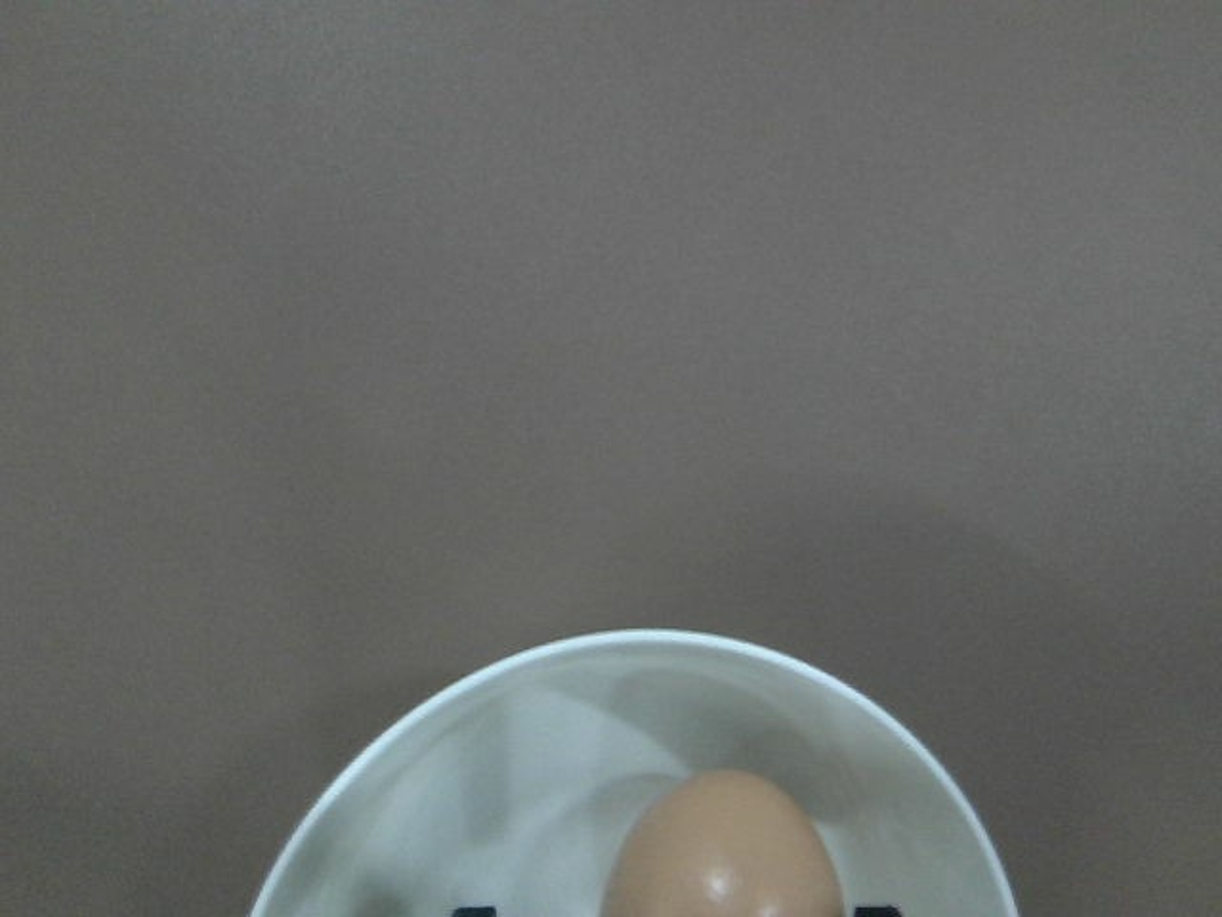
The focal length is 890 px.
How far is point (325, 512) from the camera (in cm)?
17.5
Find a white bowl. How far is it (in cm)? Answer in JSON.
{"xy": [503, 793], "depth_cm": 17.3}
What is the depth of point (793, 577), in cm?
18.7
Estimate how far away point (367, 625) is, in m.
0.175
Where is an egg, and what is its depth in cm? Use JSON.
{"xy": [722, 849], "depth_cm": 14.5}
